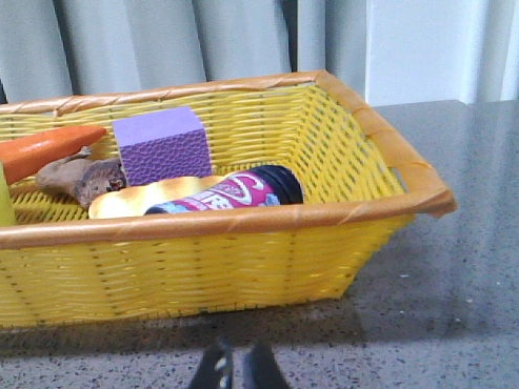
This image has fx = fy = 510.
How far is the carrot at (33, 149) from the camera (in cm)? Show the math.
Physical size ~ 2.9 cm
Endpoints: (30, 135), (38, 170)
Size in the image = sqrt((38 - 30)**2 + (170 - 135)**2) = 36 px
Depth = focal length * physical size / size in the image = 510 * 2.9 / 36 = 41.1 cm
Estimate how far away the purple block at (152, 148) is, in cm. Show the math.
Physical size ~ 5.9 cm
Endpoints: (120, 155), (207, 138)
Size in the image = sqrt((207 - 120)**2 + (155 - 138)**2) = 89 px
Depth = focal length * physical size / size in the image = 510 * 5.9 / 89 = 33.8 cm
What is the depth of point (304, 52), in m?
0.60
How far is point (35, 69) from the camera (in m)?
0.59
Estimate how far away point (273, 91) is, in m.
0.43
